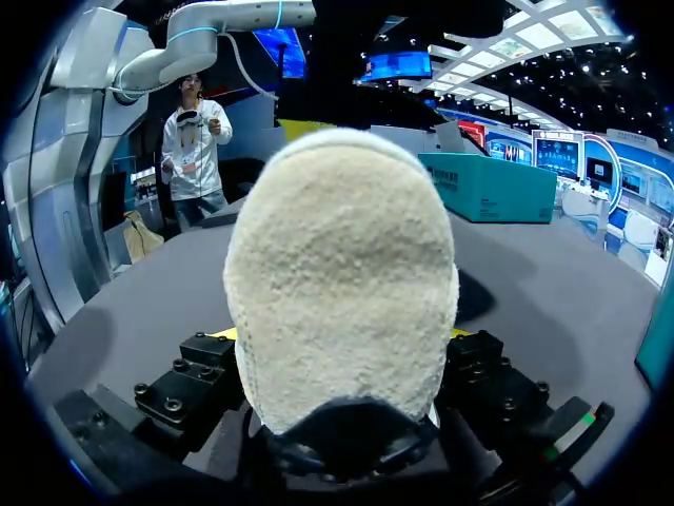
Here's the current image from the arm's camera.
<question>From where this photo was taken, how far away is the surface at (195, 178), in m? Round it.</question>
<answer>The camera is 1.25m from the surface at (195, 178).</answer>
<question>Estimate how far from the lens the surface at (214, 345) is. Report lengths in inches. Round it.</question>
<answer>3in.</answer>
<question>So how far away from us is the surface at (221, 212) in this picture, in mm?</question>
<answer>Maybe 532mm.</answer>
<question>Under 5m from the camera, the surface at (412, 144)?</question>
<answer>yes</answer>
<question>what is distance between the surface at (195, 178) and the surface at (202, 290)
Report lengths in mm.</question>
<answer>It comes to 1434mm.</answer>
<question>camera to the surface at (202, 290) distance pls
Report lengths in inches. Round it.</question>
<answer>Around 8in.</answer>
